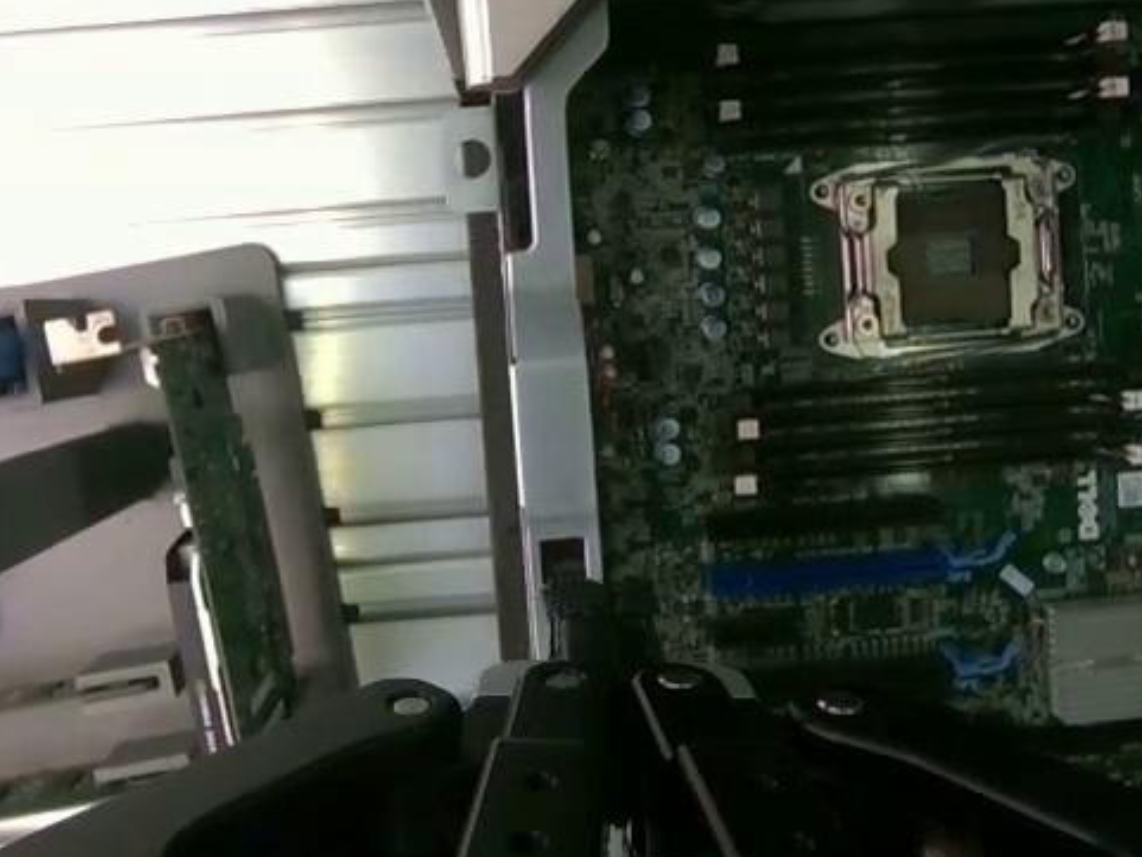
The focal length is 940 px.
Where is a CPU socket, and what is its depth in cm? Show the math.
Location: (950, 245)
Endpoints: (841, 263), (1056, 249)
Size in pixels = √((1056 - 841)² + (263 - 249)²) = 215 px
Real size ≈ 8.2 cm
Depth = focal length · real size / size in pixels = 940 · 8.2 / 215 = 35.9 cm
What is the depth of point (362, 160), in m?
0.370
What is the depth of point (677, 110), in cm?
35.1
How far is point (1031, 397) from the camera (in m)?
0.354
